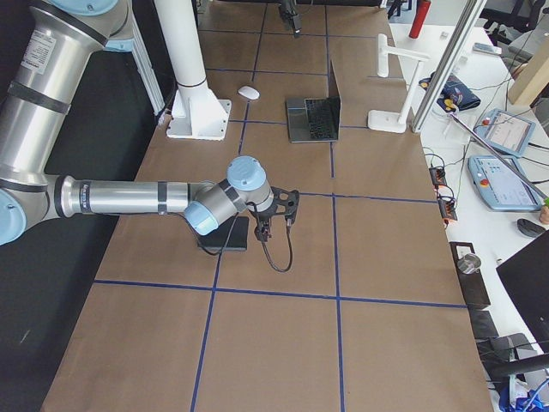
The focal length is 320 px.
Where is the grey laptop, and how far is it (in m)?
(318, 118), 1.495 m
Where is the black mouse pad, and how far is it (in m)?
(238, 238), 1.127 m
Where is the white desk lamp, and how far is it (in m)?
(377, 121), 1.454 m
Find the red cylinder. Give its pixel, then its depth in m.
(421, 13), 2.006 m
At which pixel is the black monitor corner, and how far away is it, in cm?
(525, 275), 89.9 cm
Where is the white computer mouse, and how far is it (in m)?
(250, 93), 1.567 m
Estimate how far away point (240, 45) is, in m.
1.870
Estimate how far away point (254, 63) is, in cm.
176.7
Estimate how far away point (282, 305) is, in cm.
99.7
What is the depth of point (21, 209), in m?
0.541
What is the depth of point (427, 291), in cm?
102.3
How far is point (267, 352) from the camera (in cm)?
91.8
